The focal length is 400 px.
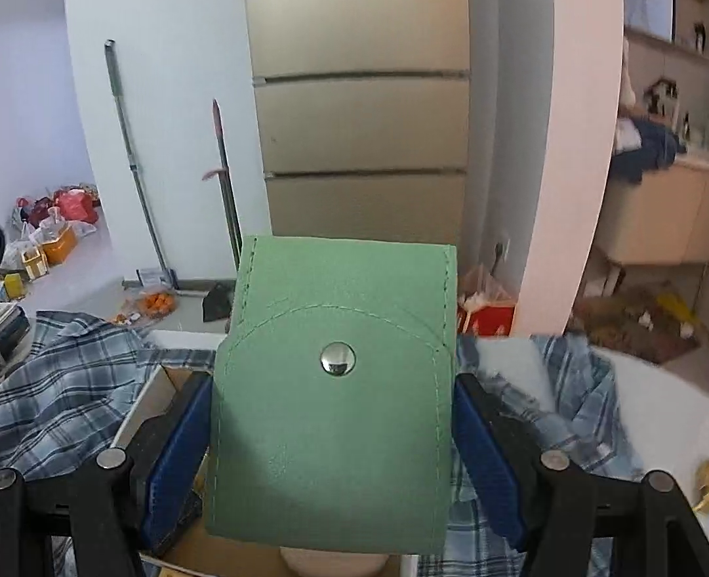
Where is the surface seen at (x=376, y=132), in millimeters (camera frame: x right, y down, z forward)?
(57, -373, 920)

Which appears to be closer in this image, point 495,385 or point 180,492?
point 180,492

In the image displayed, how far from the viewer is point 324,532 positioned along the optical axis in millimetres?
96

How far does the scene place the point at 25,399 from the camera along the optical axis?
0.310 m

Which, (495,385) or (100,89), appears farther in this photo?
(100,89)

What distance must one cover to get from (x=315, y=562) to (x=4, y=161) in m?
3.181

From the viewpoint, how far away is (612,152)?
39.60 inches

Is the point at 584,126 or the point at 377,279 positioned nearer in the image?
the point at 377,279

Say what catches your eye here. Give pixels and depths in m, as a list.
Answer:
- soft green pouch (337,392): 0.109 m
- blue checked cloth (54,392): 0.331 m
- shiny snap button (337,359): 0.111 m

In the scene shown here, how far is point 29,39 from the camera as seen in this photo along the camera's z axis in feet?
5.963

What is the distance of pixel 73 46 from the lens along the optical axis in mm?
1136

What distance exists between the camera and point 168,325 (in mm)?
1594

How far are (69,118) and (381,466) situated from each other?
3.618 m

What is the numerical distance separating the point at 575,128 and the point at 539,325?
717 mm

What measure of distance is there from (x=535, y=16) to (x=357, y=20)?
1.853 ft

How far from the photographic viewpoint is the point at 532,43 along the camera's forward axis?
3.102 ft

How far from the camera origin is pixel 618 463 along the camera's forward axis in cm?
26.2

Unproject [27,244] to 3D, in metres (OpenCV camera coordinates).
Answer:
(-2.103, -0.265, 1.966)
